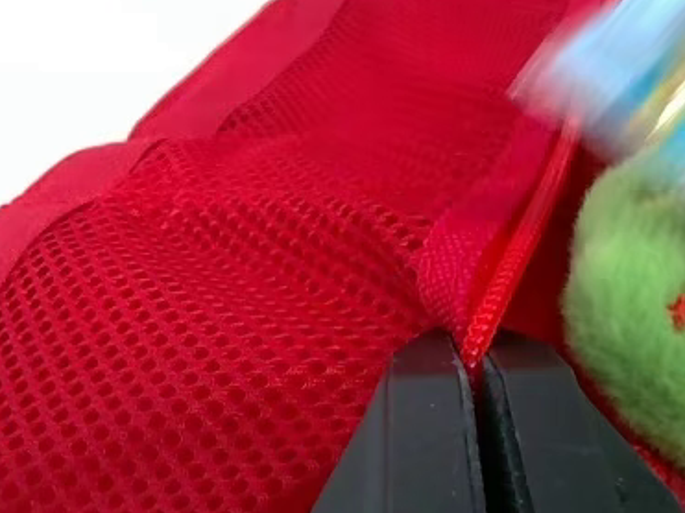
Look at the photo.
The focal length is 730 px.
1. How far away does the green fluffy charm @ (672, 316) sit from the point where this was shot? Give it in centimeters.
9.0 cm
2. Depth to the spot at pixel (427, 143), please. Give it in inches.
6.2 in
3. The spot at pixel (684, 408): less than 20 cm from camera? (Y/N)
Y
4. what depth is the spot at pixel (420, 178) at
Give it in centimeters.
14.5 cm
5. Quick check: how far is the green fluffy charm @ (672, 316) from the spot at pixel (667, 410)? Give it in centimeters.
1.4 cm
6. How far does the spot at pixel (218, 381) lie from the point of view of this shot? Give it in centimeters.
11.0 cm
